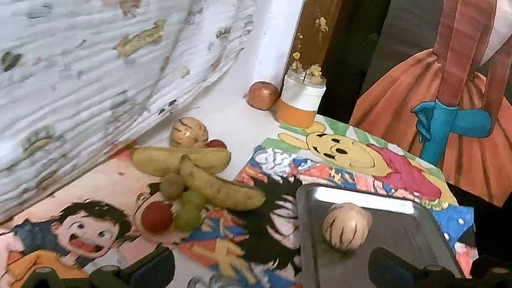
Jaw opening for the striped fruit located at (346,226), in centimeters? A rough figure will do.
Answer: 5 cm
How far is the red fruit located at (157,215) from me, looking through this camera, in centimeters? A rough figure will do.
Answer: 26 cm
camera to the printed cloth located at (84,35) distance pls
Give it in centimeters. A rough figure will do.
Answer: 19 cm
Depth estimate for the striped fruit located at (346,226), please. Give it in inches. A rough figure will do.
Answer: 12 in
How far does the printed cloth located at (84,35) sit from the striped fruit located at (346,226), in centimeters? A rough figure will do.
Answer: 30 cm
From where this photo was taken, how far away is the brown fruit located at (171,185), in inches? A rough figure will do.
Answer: 12 in
